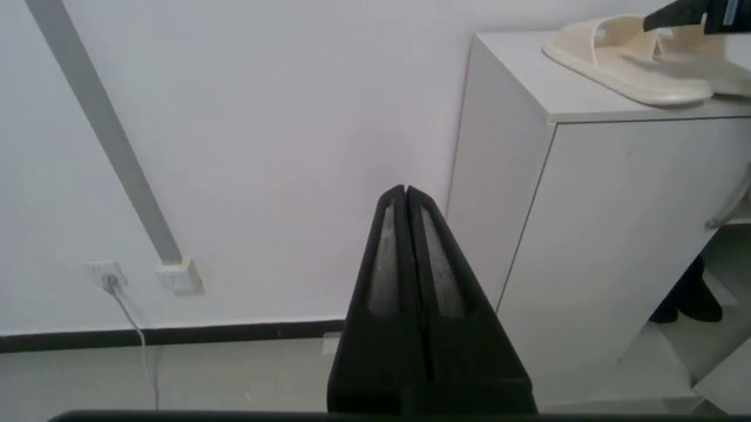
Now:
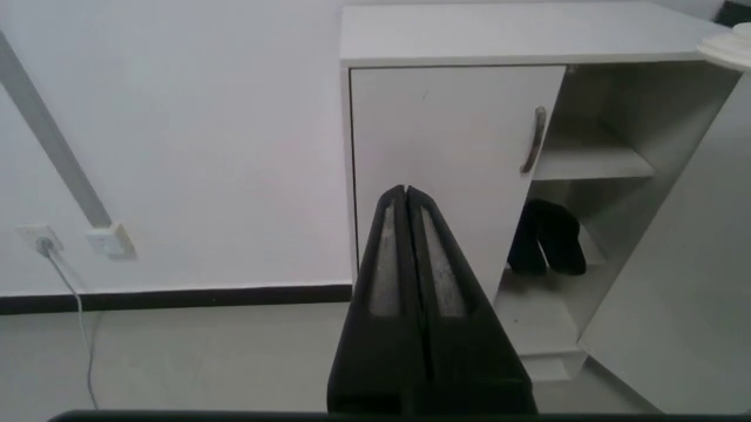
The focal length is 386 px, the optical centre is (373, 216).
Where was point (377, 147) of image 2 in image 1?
[560, 206]
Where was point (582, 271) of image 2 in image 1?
[719, 318]
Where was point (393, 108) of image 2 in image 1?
[593, 165]
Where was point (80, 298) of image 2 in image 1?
[142, 333]
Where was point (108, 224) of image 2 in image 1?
[179, 260]
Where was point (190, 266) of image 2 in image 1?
[260, 300]
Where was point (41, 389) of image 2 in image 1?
out of view
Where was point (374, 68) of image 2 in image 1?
[588, 123]
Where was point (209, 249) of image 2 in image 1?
[283, 283]
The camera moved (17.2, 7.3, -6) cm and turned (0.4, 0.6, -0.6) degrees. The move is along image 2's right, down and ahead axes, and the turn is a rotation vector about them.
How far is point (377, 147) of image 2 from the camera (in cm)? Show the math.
In image 1: (560, 206)
Lens distortion: small
Without the rotation = (560, 206) rotated by (-0.4, -0.6, 0.6) degrees = (555, 211)
Disparity in x = 555 - 377 = 178 px
Pixels from centre = 555 - 373 = 182 px
Depth = (focal length × move right - pixels from centre × move ahead) / disparity = (386 × 17.2 - 182 × (-6)) / 178 = (6639.2 - (-1092)) / 178 = 7731.2 / 178 = 43.4 cm
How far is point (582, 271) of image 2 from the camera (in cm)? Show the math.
In image 1: (719, 318)
Lens distortion: small
Without the rotation = (719, 318) rotated by (-0.4, -0.6, 0.6) degrees = (711, 324)
Disparity in x = 711 - 582 = 129 px
Pixels from centre = 711 - 373 = 338 px
Depth = (focal length × move right - pixels from centre × move ahead) / disparity = (386 × 17.2 - 338 × (-6)) / 129 = (6639.2 - (-2028)) / 129 = 8667.2 / 129 = 67.2 cm
